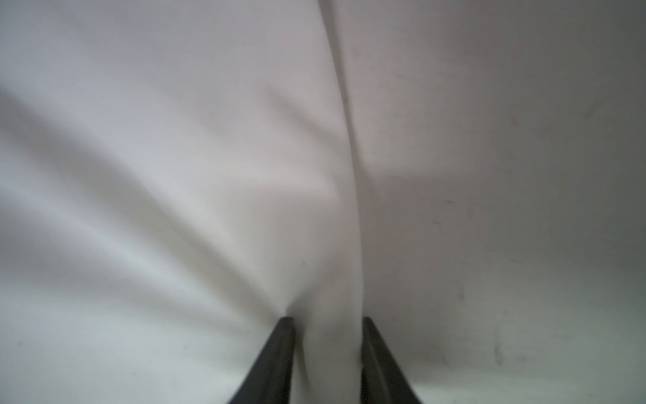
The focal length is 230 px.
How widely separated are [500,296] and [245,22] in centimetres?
14.0

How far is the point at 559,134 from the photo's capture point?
3.43 inches

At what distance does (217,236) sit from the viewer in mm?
87

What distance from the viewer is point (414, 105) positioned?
0.087 meters

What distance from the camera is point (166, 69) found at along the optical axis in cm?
8.1

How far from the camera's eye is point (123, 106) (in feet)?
0.268

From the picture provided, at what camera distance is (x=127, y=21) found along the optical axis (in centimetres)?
8.2

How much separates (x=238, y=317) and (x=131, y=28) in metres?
0.109

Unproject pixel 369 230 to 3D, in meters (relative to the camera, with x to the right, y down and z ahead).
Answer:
(0.019, 0.011, 0.092)

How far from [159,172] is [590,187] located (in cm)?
16.6

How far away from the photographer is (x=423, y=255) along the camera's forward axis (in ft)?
0.303

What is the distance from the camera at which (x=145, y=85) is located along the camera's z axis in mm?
82

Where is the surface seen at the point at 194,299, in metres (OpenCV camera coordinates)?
(-0.051, 0.036, 0.089)

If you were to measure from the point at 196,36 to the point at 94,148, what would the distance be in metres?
0.053

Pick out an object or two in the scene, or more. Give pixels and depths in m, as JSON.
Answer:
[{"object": "white shorts", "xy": [175, 175], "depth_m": 0.083}]
